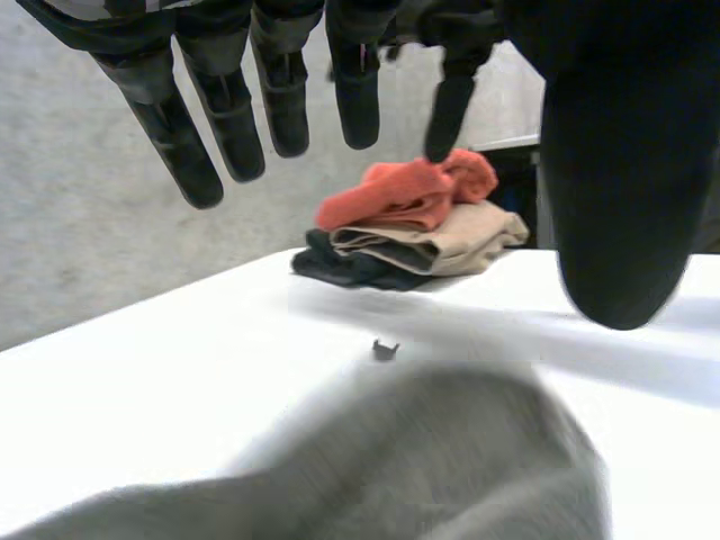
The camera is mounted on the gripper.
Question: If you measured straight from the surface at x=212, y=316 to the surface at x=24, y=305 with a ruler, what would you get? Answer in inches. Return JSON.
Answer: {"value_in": 10.5}

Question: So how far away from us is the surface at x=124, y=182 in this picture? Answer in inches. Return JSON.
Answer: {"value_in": 27.2}

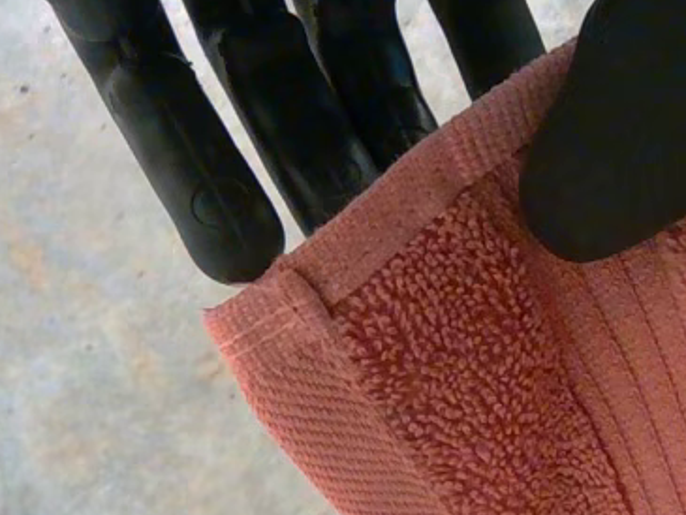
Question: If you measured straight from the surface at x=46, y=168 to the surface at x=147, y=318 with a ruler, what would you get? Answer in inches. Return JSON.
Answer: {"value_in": 7.1}

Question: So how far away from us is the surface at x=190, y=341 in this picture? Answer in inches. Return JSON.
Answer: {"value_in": 28.6}

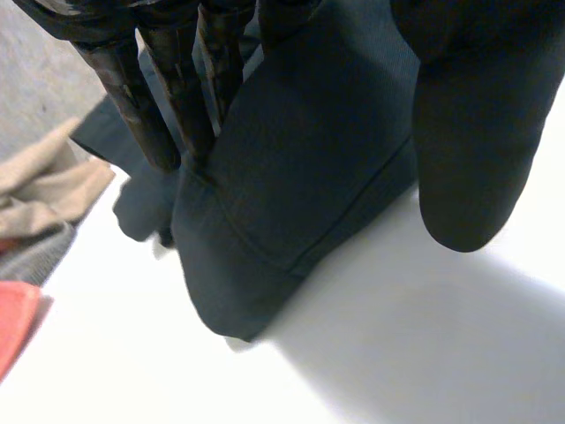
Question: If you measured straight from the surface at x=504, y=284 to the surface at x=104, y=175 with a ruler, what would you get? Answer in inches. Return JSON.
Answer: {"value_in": 15.7}

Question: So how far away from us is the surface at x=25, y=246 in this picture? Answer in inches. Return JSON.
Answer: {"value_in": 12.7}

